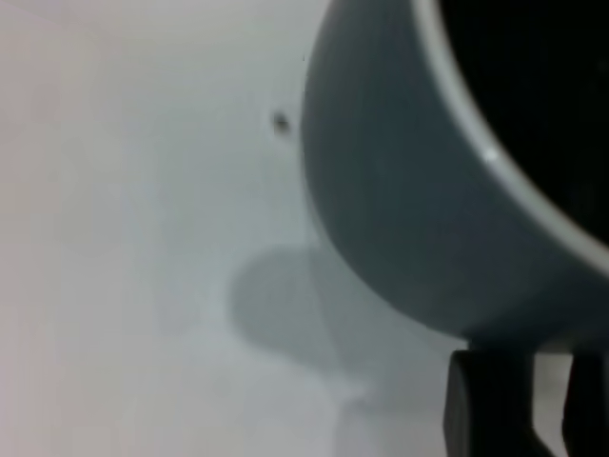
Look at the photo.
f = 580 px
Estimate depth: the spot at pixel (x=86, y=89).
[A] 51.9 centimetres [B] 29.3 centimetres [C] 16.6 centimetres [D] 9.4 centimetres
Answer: [C] 16.6 centimetres
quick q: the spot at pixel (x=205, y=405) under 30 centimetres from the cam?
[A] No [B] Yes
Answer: [B] Yes
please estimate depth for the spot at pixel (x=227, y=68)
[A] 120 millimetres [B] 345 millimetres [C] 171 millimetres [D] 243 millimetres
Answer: [C] 171 millimetres
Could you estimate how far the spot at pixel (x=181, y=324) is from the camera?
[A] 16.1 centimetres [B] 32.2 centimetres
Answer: [A] 16.1 centimetres
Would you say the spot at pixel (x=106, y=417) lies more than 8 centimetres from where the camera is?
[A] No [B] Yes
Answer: [B] Yes
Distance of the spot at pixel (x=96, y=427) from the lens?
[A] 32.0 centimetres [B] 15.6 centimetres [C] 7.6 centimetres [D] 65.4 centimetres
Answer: [B] 15.6 centimetres
